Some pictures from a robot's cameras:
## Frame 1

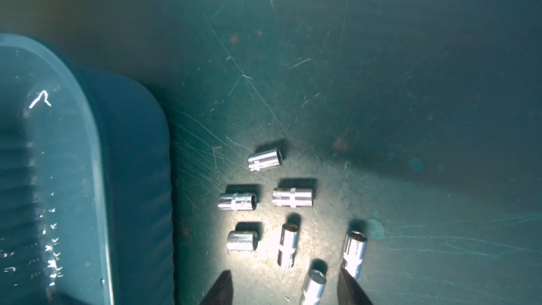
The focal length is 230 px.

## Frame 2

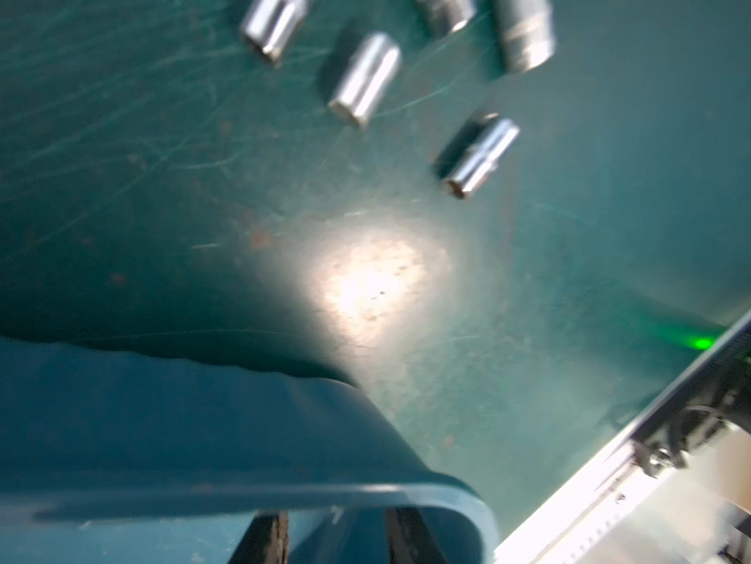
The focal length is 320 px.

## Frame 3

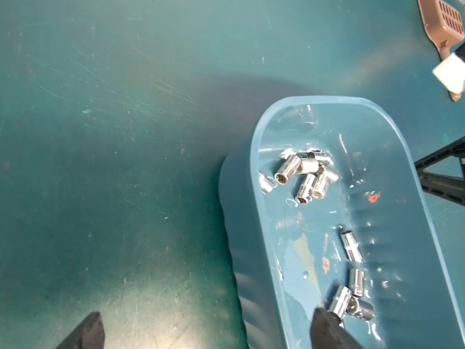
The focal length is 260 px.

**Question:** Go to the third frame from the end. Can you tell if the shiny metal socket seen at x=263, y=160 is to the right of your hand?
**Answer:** No

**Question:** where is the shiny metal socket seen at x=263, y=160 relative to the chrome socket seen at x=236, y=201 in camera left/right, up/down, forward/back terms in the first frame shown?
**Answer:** Right: 19 millimetres, up: 26 millimetres, back: 9 millimetres

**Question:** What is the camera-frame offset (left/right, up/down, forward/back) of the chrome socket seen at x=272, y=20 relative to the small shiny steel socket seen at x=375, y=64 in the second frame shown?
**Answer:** Left: 29 millimetres, up: 3 millimetres, back: 12 millimetres

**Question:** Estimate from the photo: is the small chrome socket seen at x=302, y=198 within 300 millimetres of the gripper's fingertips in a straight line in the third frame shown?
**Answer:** Yes

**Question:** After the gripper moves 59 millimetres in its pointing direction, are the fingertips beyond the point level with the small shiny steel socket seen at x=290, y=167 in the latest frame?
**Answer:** No

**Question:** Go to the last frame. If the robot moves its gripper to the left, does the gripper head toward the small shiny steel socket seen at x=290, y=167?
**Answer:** No

